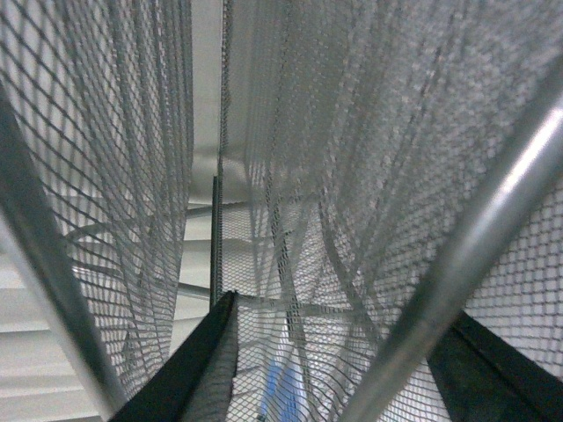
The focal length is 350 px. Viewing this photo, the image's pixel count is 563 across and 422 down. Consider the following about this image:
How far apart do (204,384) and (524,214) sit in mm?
82

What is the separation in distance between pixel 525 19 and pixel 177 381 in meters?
0.150

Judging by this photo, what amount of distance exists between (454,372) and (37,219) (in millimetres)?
100

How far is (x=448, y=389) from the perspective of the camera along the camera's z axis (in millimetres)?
81

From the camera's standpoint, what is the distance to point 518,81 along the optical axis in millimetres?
112

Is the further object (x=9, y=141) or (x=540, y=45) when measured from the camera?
(x=540, y=45)

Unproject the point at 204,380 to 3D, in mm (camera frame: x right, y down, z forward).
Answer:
(-16, 33, 70)

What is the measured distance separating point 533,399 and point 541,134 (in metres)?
0.056

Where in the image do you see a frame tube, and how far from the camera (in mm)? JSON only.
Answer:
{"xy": [457, 255], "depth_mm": 87}

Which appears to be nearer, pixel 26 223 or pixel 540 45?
pixel 26 223

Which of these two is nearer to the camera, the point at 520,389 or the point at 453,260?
the point at 520,389

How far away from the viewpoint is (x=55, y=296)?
8.2 cm

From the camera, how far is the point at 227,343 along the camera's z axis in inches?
3.36

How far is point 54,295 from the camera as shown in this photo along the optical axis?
0.268 feet

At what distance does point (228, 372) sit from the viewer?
8.8 centimetres

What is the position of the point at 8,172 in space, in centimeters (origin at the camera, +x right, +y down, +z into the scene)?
(-5.5, -0.9, 7.0)

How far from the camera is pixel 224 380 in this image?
85 mm

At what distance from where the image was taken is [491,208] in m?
0.084
